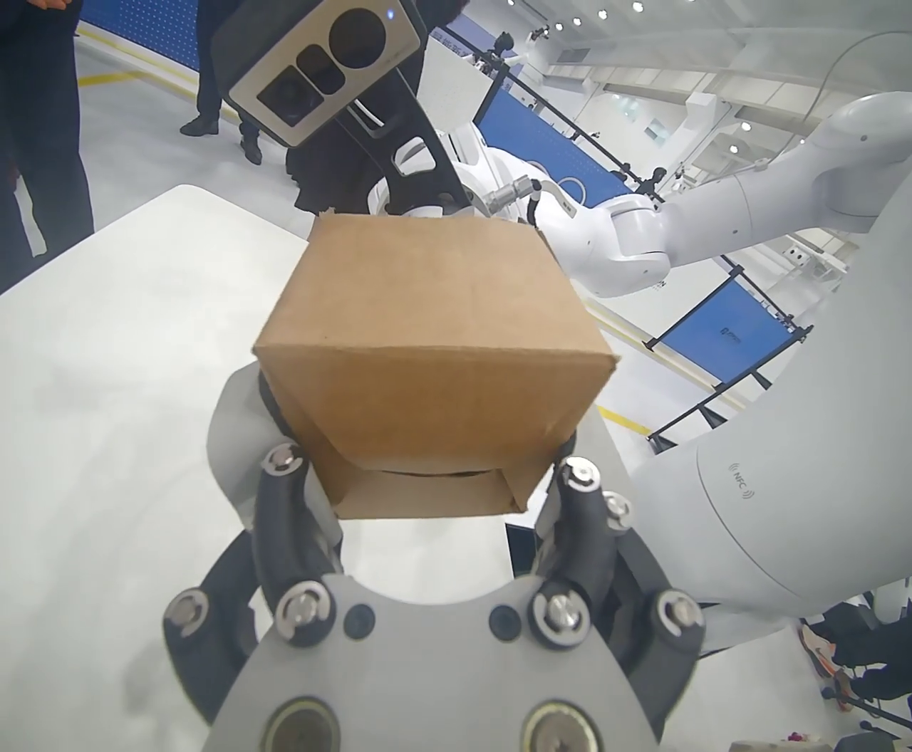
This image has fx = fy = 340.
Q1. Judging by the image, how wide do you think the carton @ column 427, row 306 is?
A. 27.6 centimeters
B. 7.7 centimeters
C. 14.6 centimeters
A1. B

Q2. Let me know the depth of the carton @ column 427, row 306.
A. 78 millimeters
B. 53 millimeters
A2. A

